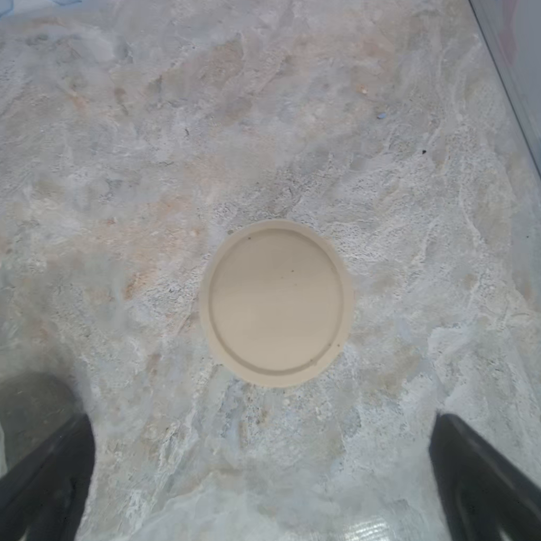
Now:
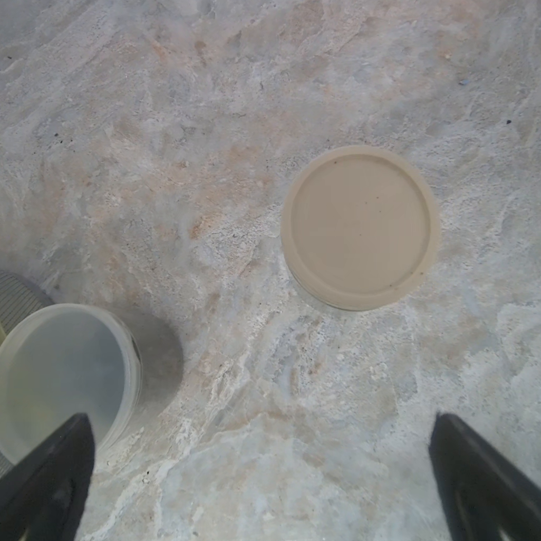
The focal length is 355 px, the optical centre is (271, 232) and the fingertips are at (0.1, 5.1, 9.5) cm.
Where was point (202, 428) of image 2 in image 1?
[152, 497]
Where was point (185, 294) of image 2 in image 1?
[124, 358]
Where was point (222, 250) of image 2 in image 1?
[159, 307]
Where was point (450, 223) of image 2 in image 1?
[379, 255]
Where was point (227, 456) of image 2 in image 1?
[181, 522]
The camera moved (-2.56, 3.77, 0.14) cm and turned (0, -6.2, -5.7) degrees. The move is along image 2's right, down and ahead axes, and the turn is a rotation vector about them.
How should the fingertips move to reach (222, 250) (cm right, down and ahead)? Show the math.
Same point in image 1: (159, 307)
Lens distortion: small, but non-square pixels can throw off triangulation
Depth ≈ 31.6 cm
Right of the camera = (x − centre x) × depth ÷ focal length = (222 − 271) × 31.6 ÷ 355 = -4.4 cm
Down from the camera = (y − centre y) × depth ÷ focal length = (250 − 232) × 31.6 ÷ 355 = 1.6 cm
Offset = (right, down, depth) − fingertips = (-4.4, 1.6, 31.6) − (0.1, 5.1, 9.5) = (-4.5, -3.5, 22.1) cm
If I closed now, would that point be between the fingertips? no
